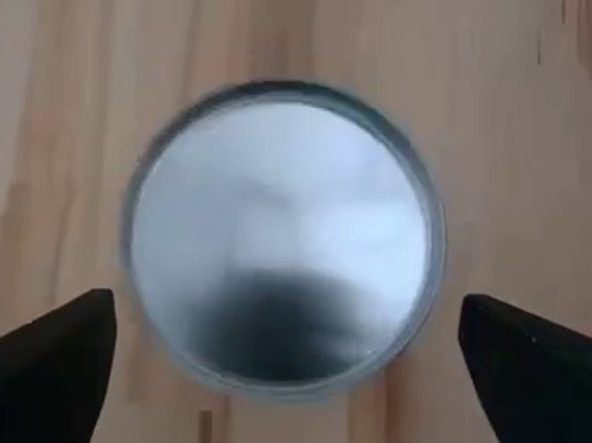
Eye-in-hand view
Please report the distance between the lens and the spot at column 100, row 361. Give it in cm. Answer in JSON.
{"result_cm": 9.2}
Say whether the lone can seen at column 282, row 231 is located less than 20 centimeters from the camera that shot this. Answer in JSON.
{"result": true}
How far back from the lens is the spot at column 584, row 80 in cm? Answer in JSON.
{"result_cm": 23.1}
Who's farther from the camera here, the spot at column 328, row 233 or the spot at column 575, row 187? Answer in JSON.
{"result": "spot at column 575, row 187"}
depth from camera for the spot at column 516, row 432
Give it in cm. Answer in JSON.
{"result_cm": 9.3}
How far is the spot at column 19, row 223 from where the picture was taken in cm? Answer in JSON.
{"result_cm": 20.9}
Give the depth of the spot at column 2, row 187 relative to the camera. Give it in cm. Answer in JSON.
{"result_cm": 21.1}
